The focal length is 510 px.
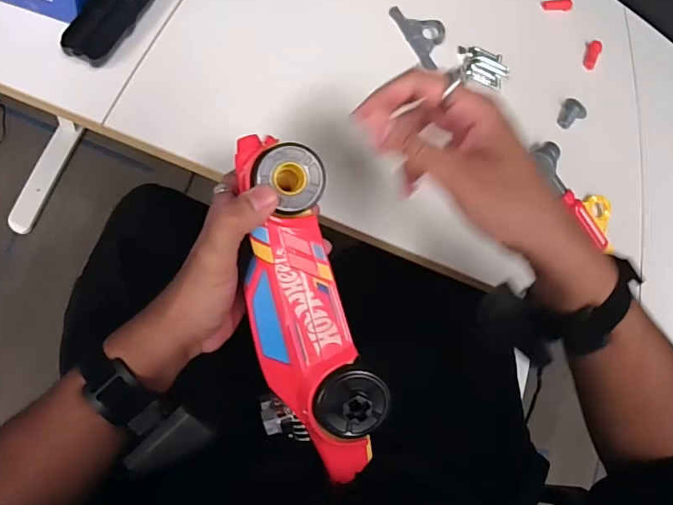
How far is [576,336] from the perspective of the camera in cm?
30.6

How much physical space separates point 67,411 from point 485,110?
0.32 meters

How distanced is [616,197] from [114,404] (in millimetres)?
578

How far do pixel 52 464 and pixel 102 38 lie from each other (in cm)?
35.4

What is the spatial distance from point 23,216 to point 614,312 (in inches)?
43.67

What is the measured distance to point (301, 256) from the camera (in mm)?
303

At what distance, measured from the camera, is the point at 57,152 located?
103.8 centimetres

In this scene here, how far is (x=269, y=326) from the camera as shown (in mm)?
311

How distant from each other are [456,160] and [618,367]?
180 mm

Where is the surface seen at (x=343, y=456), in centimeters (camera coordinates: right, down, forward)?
(0.6, 13.5, 32.1)

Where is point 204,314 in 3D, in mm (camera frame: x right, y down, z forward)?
(-81, 39, 307)

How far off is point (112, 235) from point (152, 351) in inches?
11.45

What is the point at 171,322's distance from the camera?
1.002 ft

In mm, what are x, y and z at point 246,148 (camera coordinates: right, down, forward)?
(-54, -63, 302)

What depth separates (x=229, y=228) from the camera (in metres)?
0.28

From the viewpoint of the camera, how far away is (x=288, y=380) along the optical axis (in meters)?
0.32

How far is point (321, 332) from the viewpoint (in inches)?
12.23

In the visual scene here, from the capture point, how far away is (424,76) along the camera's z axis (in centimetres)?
28.7
